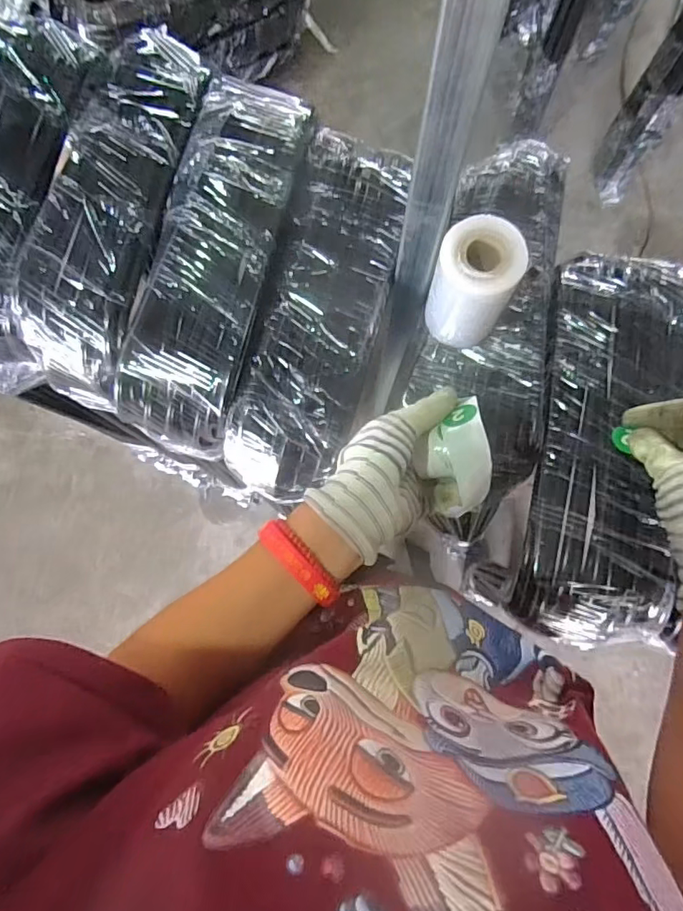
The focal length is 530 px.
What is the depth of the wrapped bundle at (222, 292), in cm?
49.5
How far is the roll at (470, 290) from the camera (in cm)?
41.8
